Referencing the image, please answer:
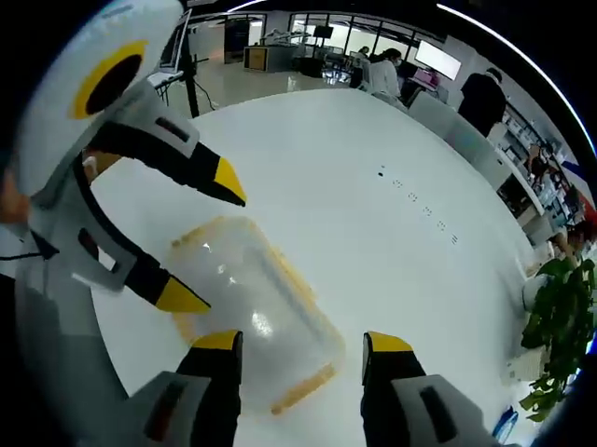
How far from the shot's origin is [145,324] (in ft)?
0.59

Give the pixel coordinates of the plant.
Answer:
(560, 307)

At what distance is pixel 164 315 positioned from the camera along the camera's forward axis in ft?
0.63

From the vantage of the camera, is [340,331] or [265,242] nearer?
[340,331]

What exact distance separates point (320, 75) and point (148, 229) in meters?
4.76

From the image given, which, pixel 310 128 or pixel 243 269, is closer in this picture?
pixel 243 269

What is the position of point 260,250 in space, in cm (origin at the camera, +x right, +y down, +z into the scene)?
(-5.2, 1.8, 25.9)

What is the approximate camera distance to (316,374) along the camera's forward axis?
18.4 centimetres

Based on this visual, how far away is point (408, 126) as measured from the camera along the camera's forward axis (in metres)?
0.60

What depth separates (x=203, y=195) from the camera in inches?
11.67

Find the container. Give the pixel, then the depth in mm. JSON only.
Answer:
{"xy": [252, 293], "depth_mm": 227}

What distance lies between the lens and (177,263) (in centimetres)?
23.2

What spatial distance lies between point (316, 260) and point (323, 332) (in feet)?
0.32

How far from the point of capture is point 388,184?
367 millimetres

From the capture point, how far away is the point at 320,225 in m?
0.29

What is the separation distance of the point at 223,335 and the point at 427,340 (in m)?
0.28

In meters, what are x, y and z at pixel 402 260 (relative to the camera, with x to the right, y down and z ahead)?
(0.161, 0.037, 0.276)

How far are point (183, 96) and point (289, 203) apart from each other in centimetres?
336.5

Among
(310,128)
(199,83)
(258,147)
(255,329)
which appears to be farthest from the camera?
(199,83)
